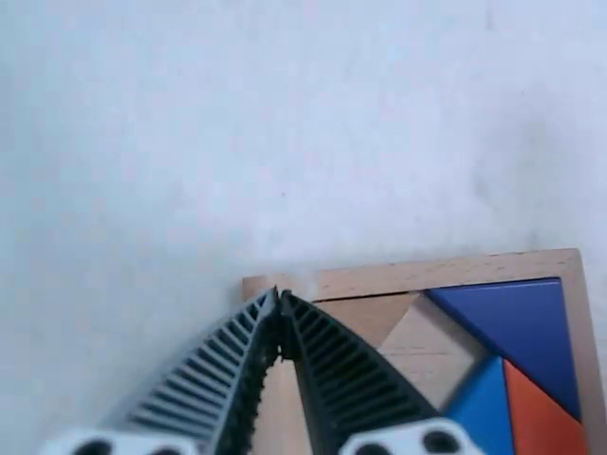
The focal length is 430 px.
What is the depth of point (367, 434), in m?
0.08
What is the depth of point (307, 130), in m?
0.16
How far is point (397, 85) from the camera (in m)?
0.17
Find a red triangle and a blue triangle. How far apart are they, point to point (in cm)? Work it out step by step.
Red triangle: at (544, 428), depth ≈ 14.2 cm
Blue triangle: at (517, 317), depth ≈ 14.7 cm
Gap across the image ≈ 3.7 cm
Depth gap = 14.7 − 14.2 = 0.5 cm
Distance = √(gap across the image² + depth gap²) = √(3.7² + 0.5²) = 3.7 cm
